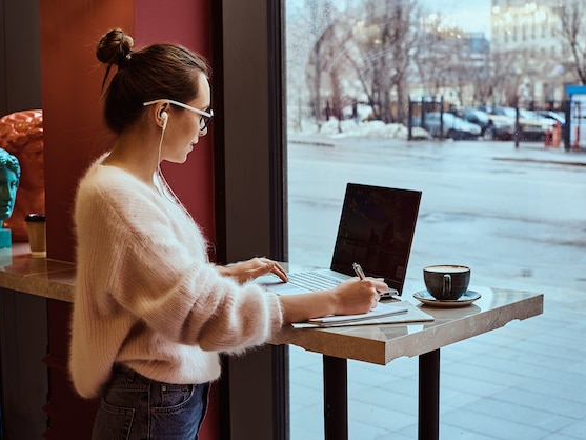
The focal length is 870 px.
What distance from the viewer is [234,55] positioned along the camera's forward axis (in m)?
2.72

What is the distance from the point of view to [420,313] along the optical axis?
178cm

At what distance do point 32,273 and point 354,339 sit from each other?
4.25 feet

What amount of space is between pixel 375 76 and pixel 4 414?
228 centimetres

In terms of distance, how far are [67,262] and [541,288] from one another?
1.47m

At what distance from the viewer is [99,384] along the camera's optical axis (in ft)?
5.76

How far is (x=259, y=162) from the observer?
272 cm

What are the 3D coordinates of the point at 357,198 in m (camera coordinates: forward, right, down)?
(2.10, 0.15, -0.05)

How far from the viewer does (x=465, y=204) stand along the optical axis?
92.5 inches

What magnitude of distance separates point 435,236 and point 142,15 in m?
1.05

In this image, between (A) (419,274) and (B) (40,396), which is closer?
(A) (419,274)

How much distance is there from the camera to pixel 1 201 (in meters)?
2.98

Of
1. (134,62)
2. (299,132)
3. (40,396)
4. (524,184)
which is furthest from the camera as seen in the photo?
(40,396)

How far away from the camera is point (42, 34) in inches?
111

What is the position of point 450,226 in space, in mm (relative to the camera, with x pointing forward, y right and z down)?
(2395, 433, 19)

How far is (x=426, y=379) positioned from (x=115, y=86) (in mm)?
954

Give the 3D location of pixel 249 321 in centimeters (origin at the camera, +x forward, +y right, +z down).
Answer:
(164, -8, 19)

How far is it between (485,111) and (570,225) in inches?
14.6

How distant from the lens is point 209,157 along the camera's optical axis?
9.14ft

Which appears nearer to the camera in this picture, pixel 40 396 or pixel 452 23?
pixel 452 23

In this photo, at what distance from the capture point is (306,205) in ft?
8.90

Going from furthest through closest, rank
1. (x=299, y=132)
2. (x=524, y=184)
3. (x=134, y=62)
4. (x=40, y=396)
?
(x=40, y=396) > (x=299, y=132) > (x=524, y=184) > (x=134, y=62)

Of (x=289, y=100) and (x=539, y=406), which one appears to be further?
(x=289, y=100)
